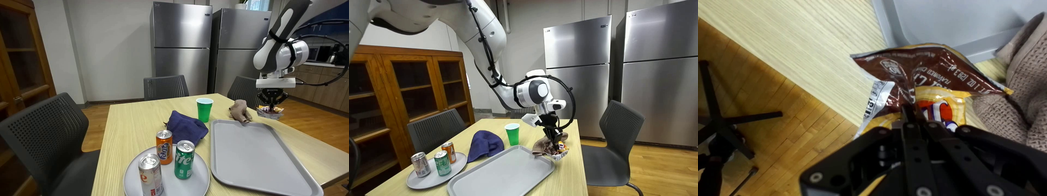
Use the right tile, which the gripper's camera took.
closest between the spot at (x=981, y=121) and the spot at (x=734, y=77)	spot at (x=981, y=121)
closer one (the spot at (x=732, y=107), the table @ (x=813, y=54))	table @ (x=813, y=54)
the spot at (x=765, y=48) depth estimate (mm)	264
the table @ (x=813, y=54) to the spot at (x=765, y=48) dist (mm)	65
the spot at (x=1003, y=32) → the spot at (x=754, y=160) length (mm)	1784
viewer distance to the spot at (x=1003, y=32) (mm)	210
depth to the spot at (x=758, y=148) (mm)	1463
